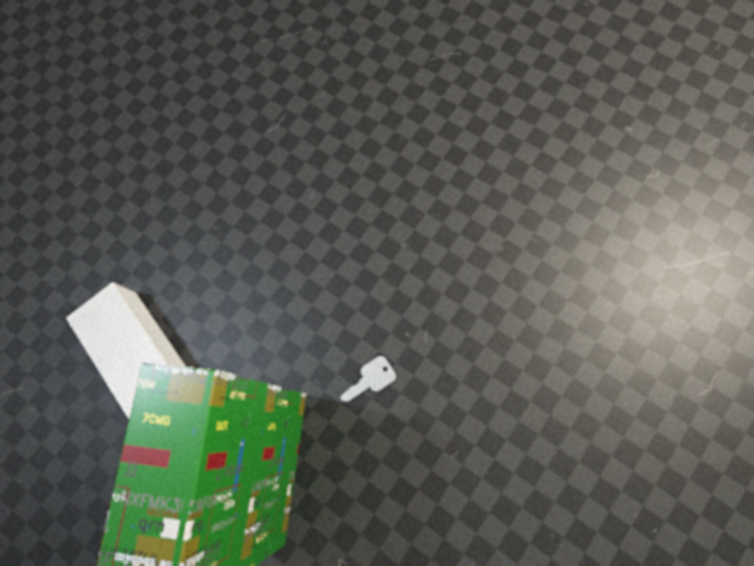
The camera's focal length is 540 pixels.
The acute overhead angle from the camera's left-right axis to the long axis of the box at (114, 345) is 51 degrees.
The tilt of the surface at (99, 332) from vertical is 90 degrees.
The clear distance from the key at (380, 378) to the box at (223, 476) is 2.4 centimeters.
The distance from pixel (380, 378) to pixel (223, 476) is 14.8 centimeters.
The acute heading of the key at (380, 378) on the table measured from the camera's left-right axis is 33 degrees.
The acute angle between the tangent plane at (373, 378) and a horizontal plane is 1 degree.
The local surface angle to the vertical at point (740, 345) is 90 degrees.
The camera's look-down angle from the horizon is 74 degrees.
